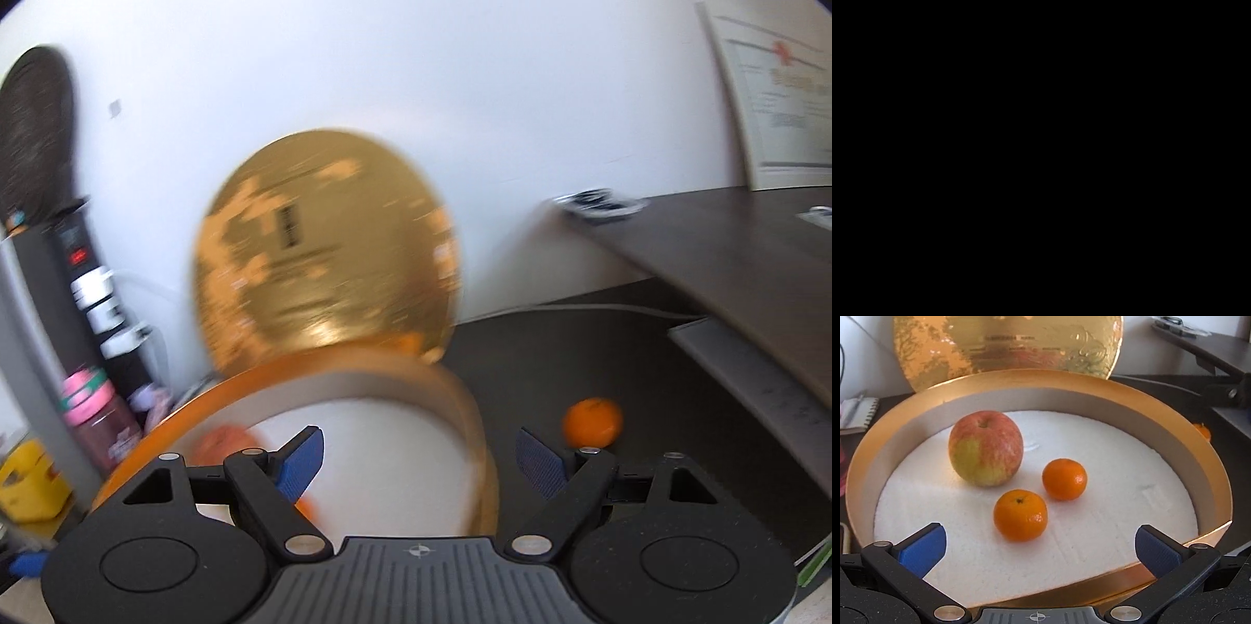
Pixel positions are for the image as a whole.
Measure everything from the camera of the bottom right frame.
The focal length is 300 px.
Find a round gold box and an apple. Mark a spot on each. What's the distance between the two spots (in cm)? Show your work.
Round gold box: pixel (886, 446), depth ≈ 30.6 cm
Apple: pixel (985, 447), depth ≈ 28.1 cm
Offset in the image plane ≈ 12.2 cm
Depth offset = 30.6 - 28.1 = 2.5 cm
Distance = sqrt(offset in the image plane^2 + depth offset^2) = sqrt(12.2^2 + 2.5^2) = 12.5 cm
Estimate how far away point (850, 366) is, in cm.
45.9
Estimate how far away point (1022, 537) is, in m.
0.251
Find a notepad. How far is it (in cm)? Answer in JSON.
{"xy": [856, 415], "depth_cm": 43.4}
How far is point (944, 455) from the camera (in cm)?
35.5
